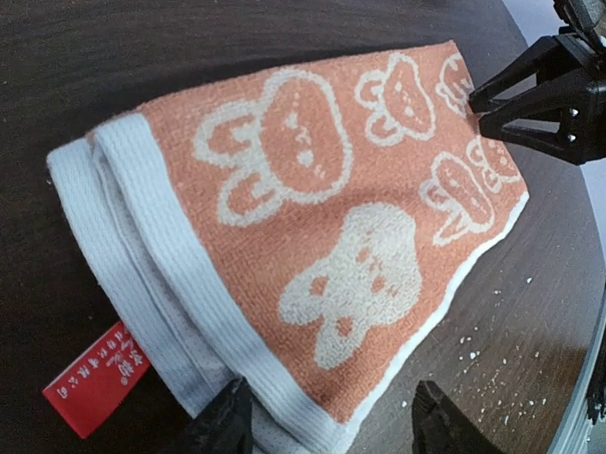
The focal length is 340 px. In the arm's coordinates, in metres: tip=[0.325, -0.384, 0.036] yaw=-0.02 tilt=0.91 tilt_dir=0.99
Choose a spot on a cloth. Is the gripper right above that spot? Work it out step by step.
Cloth: at (281, 224)
Where the gripper would land: (316, 393)
Gap right in the picture: about -0.015 m
Gap up in the picture: about 0.055 m
Picture right, in the arm's axes = (cos(yaw), sin(yaw)) = (cos(-0.02), sin(-0.02)) = (1.000, -0.020)
Picture up, in the arm's axes = (-sin(yaw), cos(yaw)) = (0.020, 1.000)
Move = gap right * picture right + gap up * picture up = -0.015 * (1.000, -0.020) + 0.055 * (0.020, 1.000) = (-0.014, 0.055) m
Goal = tip + move = (0.325, -0.384) + (-0.014, 0.055) = (0.311, -0.329) m
Distance to move = sqrt((-0.014)^2 + 0.055^2) = 0.057 m
Lined up (within 0.02 m)? 0.057 >= 0.02, so no
